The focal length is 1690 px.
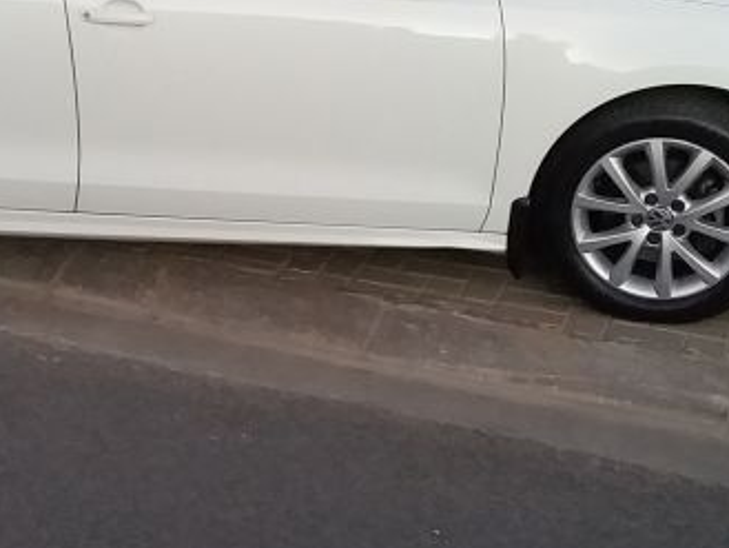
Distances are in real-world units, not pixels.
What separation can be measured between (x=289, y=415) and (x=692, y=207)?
1378mm

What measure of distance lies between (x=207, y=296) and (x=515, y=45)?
129 cm

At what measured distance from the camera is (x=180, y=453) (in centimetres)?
438

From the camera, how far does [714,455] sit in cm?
453

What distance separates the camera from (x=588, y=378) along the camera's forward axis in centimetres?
491

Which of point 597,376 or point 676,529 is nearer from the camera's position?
point 676,529

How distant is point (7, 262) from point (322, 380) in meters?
1.36

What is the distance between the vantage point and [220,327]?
17.1 feet

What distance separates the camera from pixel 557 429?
466 cm

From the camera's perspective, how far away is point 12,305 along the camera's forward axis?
5.33 metres

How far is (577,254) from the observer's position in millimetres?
5169

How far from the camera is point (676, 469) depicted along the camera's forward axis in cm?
445

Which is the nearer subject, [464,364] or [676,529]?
[676,529]

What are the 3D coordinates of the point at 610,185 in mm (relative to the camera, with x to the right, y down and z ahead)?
(726, -264, 5092)

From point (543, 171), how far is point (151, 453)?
1507mm

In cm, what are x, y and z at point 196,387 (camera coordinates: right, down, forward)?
(-48, 32, 481)

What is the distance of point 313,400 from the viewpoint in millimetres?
4757

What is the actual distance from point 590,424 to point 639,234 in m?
0.72

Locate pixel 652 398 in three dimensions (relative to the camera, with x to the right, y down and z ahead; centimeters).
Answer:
(80, 34, 482)

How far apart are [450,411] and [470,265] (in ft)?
3.47
